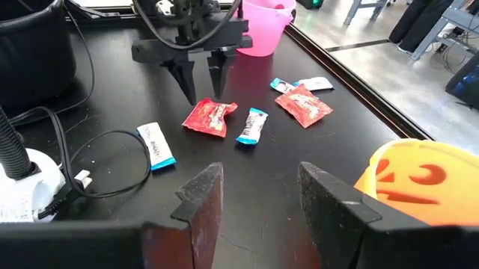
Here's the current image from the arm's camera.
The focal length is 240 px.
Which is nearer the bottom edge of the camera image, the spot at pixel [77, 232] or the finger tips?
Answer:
the spot at pixel [77, 232]
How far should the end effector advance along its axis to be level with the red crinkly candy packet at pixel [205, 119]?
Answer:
around 281 mm
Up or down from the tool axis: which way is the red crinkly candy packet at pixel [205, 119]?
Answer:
down
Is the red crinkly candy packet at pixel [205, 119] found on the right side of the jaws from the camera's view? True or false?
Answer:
false
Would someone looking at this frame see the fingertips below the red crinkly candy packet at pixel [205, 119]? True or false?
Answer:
true
